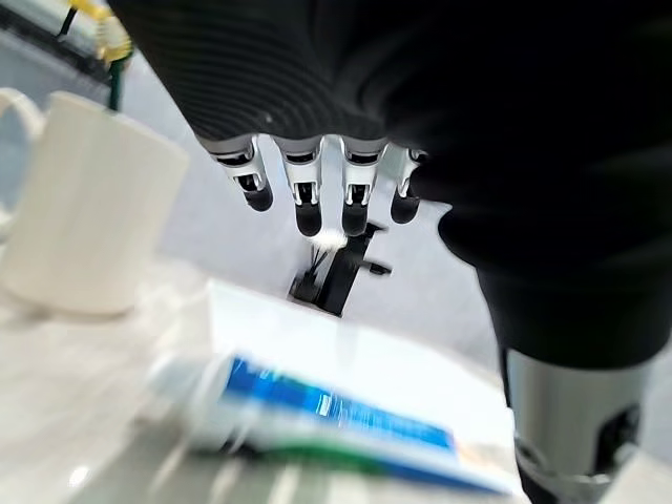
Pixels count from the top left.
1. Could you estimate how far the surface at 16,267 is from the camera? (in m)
0.199
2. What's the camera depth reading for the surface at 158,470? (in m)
0.132
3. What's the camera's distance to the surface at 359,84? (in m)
0.062
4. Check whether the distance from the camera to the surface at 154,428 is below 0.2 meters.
Yes
